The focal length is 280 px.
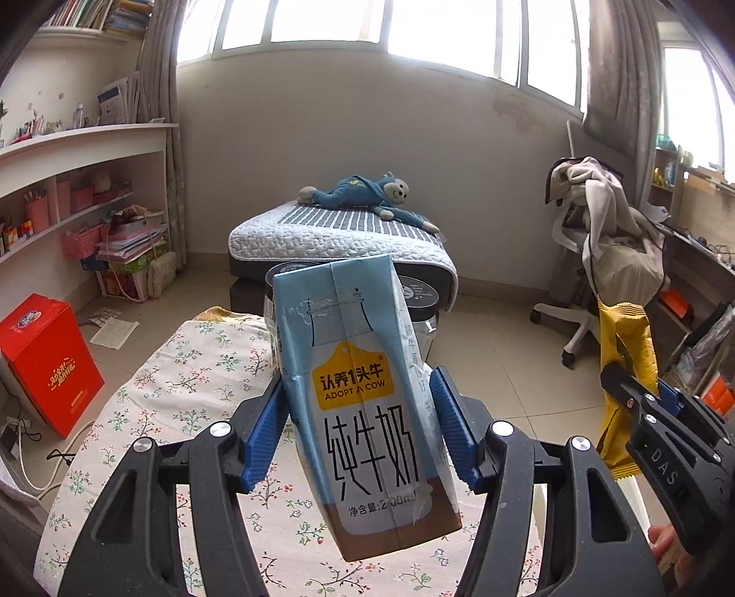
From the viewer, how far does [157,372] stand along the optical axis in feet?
1.221

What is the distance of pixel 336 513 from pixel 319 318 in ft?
0.232

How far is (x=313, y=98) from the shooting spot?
919 mm

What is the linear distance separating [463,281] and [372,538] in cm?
134.0

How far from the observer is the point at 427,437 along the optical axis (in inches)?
3.47

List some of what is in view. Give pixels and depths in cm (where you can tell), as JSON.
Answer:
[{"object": "bed", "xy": [340, 244], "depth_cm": 63.0}, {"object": "red box", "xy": [46, 362]}, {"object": "floral tablecloth", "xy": [183, 395], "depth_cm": 34.2}, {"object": "light blue milk carton", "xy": [362, 395], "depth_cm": 9.2}]

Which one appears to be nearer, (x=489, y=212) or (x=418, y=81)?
(x=418, y=81)

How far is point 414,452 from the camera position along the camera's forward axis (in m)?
0.086

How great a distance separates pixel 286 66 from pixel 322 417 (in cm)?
129.9

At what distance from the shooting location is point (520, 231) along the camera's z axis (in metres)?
1.183

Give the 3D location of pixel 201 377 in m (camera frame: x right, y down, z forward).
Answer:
(-0.248, 0.114, 0.380)

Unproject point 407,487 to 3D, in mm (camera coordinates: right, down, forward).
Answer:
(15, 62, 81)

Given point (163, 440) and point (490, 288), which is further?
point (490, 288)

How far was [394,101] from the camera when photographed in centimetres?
92.5

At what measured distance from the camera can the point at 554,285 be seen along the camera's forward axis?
1274 millimetres

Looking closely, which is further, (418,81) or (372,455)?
(418,81)

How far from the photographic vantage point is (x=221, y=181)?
1.078m

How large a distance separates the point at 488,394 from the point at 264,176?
3.898ft
